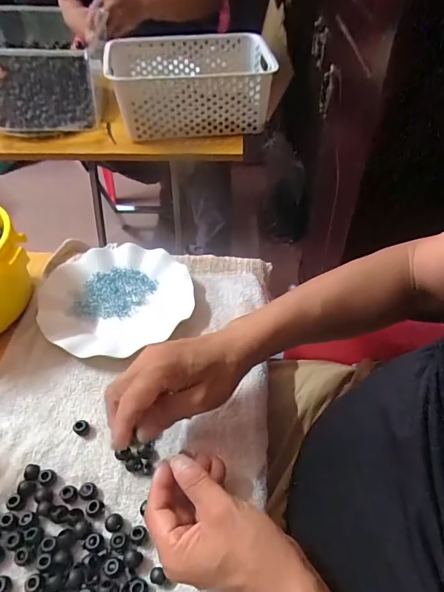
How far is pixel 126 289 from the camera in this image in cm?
51.9

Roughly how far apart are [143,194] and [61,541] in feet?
4.51

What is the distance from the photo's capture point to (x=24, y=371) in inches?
17.83

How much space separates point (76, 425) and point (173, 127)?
62.5cm

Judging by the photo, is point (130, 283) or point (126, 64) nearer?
point (130, 283)

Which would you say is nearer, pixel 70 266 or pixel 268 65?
pixel 70 266

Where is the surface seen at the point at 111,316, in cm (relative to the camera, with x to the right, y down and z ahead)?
(-13.5, 3.1, 50.3)

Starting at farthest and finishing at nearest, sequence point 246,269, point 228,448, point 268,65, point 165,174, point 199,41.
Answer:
1. point 165,174
2. point 199,41
3. point 268,65
4. point 246,269
5. point 228,448

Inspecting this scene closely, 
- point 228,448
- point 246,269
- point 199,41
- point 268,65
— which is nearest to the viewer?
point 228,448

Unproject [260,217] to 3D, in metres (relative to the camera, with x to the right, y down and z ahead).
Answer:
(0.119, -0.222, 1.257)

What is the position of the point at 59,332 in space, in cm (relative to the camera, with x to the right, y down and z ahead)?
(-18.9, 4.8, 47.2)

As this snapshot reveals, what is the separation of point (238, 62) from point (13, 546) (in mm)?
982

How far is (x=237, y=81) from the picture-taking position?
783mm

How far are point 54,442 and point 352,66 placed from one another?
2.736 ft

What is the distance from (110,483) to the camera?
358 millimetres

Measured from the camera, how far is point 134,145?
85.1 centimetres

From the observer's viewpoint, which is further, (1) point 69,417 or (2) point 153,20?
(2) point 153,20

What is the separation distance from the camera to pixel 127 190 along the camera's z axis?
1.54m

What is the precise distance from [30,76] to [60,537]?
90.1 cm

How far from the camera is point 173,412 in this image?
317mm

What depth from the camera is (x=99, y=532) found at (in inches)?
12.87

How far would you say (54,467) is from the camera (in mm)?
371

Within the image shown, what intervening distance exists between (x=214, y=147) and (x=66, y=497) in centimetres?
68.6
